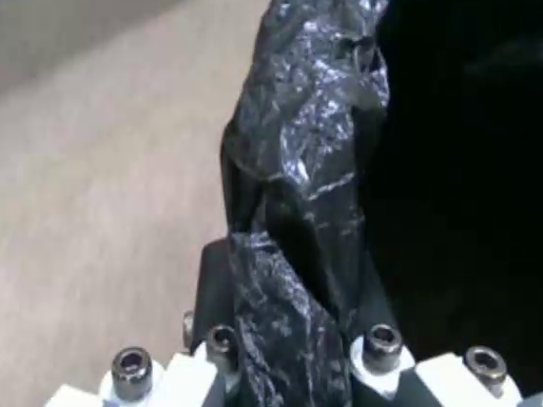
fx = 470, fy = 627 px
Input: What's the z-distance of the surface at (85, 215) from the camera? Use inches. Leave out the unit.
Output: 16.0
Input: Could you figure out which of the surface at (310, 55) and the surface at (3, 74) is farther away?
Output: surface at (3, 74)
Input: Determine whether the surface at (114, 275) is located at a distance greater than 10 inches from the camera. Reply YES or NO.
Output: YES.
